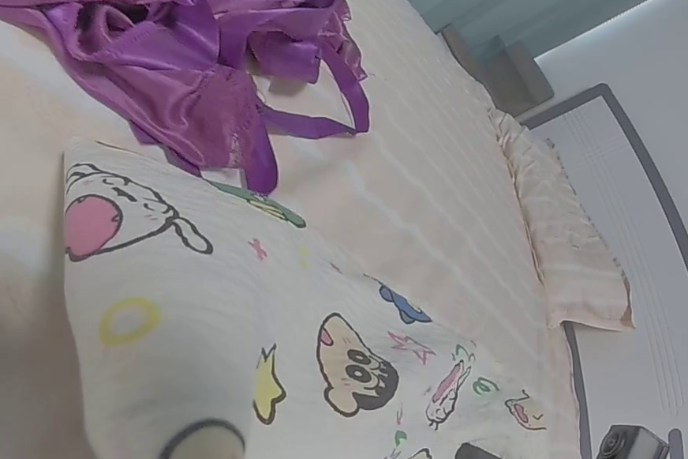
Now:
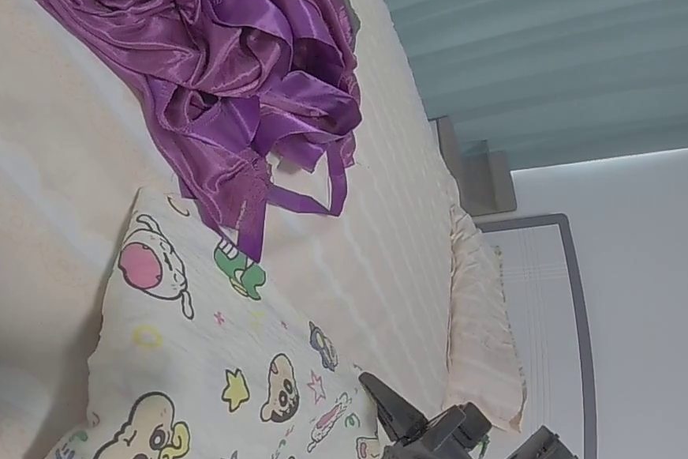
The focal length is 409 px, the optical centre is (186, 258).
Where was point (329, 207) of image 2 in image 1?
[353, 126]
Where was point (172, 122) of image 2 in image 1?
[91, 50]
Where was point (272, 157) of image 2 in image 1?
[257, 77]
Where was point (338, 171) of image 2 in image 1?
[350, 84]
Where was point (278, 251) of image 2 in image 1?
[303, 186]
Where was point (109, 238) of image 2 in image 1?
[37, 221]
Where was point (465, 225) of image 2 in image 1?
[509, 126]
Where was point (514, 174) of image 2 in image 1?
[538, 60]
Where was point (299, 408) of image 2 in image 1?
[401, 378]
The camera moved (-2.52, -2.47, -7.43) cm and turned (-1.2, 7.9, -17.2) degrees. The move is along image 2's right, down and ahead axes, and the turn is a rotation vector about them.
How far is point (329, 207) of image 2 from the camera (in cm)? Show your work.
In image 1: (353, 126)
Lens distortion: too large to triangulate
Depth ≈ 41.6 cm
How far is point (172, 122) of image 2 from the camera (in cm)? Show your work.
In image 1: (91, 50)
Lens distortion: too large to triangulate
Depth ≈ 22.6 cm
